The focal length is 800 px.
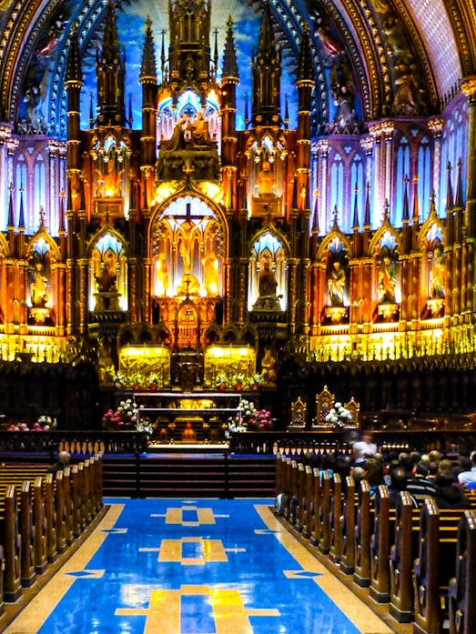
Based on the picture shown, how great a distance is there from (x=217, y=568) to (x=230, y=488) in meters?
9.07

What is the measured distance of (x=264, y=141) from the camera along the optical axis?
32732 millimetres

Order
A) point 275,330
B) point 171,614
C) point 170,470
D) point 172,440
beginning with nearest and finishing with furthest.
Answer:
point 171,614 < point 170,470 < point 172,440 < point 275,330

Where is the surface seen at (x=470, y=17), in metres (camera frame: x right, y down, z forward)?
(7.30, -9.36, 27.02)

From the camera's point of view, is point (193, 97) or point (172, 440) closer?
point (172, 440)

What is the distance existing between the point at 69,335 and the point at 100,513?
16.3 metres

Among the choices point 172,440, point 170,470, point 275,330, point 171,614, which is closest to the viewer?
point 171,614

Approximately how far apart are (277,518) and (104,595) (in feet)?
22.2

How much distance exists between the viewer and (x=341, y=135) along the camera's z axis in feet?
109

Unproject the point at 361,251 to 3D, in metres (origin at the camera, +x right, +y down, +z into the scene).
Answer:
(4.75, -2.45, 31.61)

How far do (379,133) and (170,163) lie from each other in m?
8.04

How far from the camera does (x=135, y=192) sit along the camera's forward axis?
32267mm

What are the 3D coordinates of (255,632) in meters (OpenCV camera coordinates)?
(0.16, 2.93, 7.14)

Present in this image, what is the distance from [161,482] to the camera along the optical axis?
19.1 metres

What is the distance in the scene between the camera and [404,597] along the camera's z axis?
769 cm

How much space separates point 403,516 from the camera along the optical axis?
299 inches

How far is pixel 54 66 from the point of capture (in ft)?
111

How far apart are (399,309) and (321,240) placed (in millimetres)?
4363

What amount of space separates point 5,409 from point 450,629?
2251 cm

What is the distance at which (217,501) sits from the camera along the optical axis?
1767 centimetres

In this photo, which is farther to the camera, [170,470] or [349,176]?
[349,176]

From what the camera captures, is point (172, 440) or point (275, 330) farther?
point (275, 330)

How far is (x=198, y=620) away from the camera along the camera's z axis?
296 inches
